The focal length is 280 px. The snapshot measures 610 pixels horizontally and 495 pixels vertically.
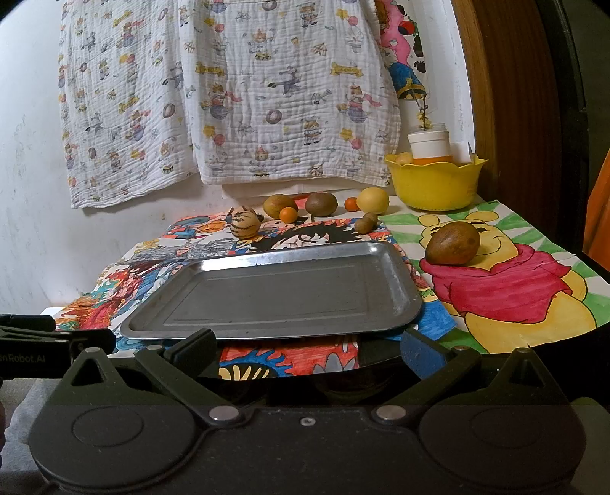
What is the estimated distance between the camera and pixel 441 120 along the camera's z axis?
22.27 inches

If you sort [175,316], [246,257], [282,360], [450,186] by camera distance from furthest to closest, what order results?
[450,186], [246,257], [175,316], [282,360]

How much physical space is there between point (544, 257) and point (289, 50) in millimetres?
625

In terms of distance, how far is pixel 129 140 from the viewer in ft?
2.006

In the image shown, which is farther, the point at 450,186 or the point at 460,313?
the point at 450,186

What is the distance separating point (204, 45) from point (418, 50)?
0.496m

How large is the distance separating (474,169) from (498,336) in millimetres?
348

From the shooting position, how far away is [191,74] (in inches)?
19.52

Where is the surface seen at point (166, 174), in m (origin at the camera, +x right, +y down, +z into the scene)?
(-0.355, -0.221, 0.625)

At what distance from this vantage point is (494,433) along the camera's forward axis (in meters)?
0.042

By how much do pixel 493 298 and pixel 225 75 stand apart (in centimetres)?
66.2

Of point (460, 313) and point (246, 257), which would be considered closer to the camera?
point (460, 313)

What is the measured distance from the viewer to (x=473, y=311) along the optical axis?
0.235 meters

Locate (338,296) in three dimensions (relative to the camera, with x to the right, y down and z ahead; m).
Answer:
(0.031, 0.035, 0.297)

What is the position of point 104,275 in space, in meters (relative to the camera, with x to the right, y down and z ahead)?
(-0.375, 0.024, 0.424)

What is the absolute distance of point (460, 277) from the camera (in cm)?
29.3

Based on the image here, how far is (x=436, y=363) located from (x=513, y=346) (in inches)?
6.10

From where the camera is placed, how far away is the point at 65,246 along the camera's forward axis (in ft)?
2.575

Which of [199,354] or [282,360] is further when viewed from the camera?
[282,360]

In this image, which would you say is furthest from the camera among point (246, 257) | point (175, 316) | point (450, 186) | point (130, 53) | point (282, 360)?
point (130, 53)

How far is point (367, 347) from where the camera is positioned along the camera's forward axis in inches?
8.45

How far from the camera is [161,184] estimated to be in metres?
0.639

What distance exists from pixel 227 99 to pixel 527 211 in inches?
28.35
